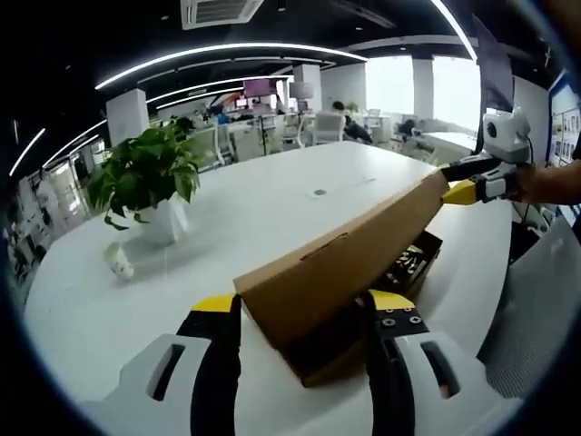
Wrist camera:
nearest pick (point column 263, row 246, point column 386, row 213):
point column 386, row 213
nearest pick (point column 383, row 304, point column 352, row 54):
point column 383, row 304
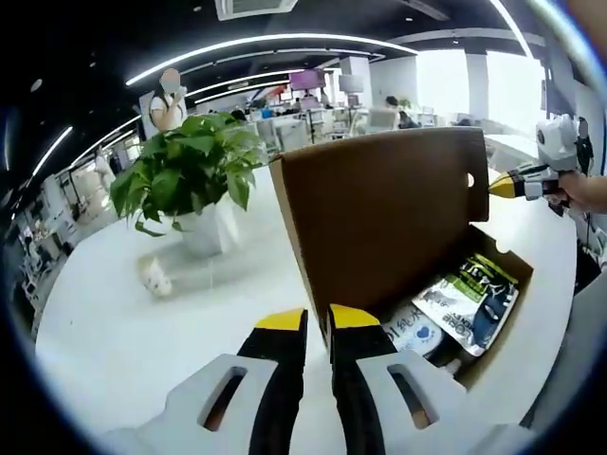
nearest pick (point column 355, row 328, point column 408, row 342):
point column 355, row 328
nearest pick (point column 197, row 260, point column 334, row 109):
point column 197, row 260
